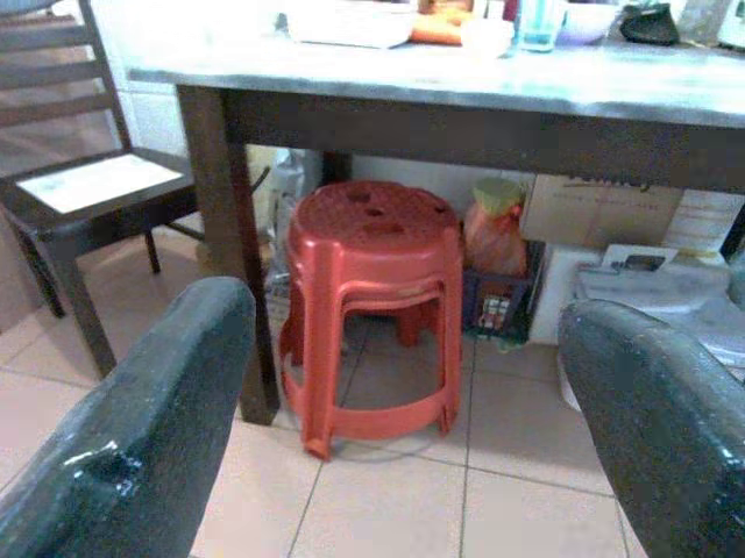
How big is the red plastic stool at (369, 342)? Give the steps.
True size ≈ 47.5 cm
Endpoints: (368, 438), (373, 182)
Size in pixels = √((373 - 368)² + (438 - 182)²) = 256 px
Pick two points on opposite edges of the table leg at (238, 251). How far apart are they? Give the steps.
True size ≈ 7.5 cm
Endpoints: (211, 257), (258, 248)
Size in pixels = √((258 - 211)² + (257 - 248)²) = 48 px
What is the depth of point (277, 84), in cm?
55.4
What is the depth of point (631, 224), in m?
1.029
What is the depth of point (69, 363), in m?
1.118
